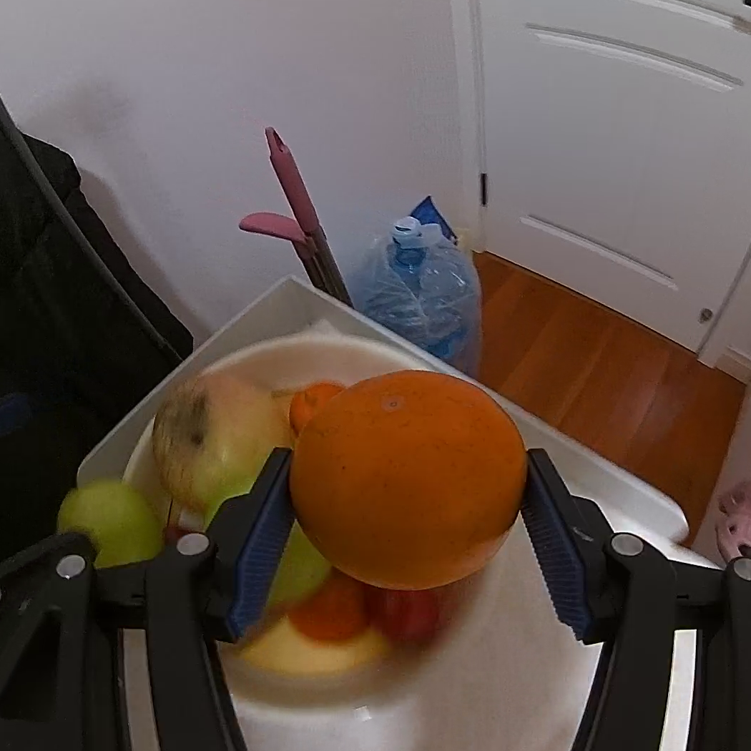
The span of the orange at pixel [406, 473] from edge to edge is 2.1 inches.
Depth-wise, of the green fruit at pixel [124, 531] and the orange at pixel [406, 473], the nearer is the orange.
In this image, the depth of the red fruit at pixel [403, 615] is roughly 5.5 inches.
